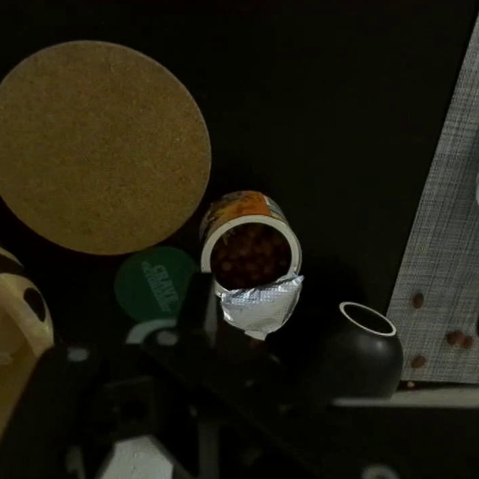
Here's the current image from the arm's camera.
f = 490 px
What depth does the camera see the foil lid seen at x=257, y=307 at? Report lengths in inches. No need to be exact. That's 16 inches.
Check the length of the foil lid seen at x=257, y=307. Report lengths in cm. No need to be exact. I'd guess 6 centimeters.
